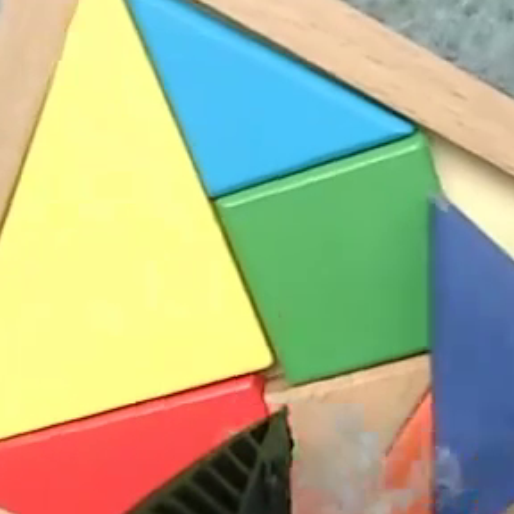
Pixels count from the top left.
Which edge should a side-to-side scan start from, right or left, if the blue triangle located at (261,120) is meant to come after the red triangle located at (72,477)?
left

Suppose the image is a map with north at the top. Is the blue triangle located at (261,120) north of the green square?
yes

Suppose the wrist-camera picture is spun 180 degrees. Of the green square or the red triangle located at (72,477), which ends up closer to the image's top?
the red triangle

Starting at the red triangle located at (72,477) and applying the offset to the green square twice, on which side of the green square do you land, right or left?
right

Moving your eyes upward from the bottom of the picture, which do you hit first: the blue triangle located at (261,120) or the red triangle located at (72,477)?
the red triangle

